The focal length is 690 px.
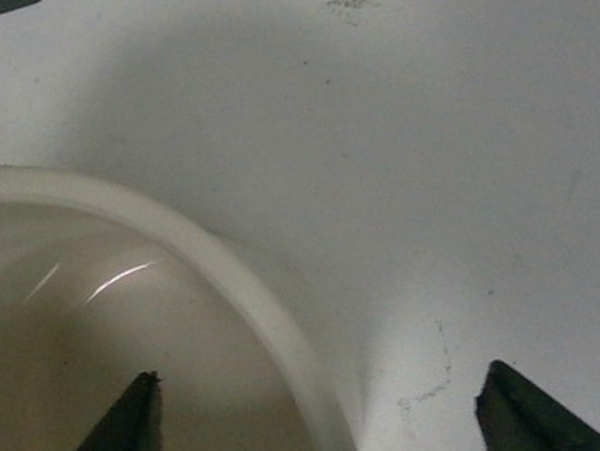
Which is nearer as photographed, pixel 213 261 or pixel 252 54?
pixel 213 261

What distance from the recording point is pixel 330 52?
0.594ft

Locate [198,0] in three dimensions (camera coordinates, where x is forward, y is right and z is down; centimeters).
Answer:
(18.6, -2.8, -6.2)

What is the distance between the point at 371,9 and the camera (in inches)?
7.10

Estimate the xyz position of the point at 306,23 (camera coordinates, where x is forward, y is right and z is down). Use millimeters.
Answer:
(182, 1, -54)

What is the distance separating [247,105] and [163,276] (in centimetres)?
5.1

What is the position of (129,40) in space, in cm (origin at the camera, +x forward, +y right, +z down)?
(18.7, -4.8, -5.2)

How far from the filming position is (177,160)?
0.18 m

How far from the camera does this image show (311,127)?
18.0 centimetres

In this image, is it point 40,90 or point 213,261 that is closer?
point 213,261

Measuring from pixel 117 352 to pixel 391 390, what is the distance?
0.234 ft

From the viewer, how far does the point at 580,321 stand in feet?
0.55

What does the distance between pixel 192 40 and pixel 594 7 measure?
102 mm

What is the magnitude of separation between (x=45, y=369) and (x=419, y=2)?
136mm

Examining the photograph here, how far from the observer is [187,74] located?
0.607 feet

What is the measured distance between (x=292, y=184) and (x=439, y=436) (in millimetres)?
72

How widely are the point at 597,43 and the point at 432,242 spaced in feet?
0.20

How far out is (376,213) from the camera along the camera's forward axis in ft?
0.58

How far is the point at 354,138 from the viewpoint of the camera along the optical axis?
17.8 cm

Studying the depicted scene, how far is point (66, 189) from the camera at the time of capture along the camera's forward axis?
0.09 meters
